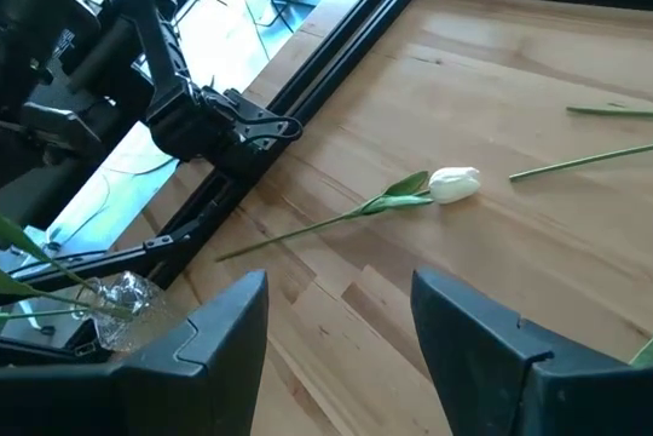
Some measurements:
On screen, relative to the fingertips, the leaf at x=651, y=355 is lower.
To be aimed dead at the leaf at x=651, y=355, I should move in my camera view down.
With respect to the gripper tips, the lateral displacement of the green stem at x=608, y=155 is 24.6 cm right.
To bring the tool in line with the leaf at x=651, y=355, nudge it right.
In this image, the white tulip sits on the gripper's right.
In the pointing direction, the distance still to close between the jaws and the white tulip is 26.7 cm.
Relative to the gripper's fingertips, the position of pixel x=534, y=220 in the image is higher.
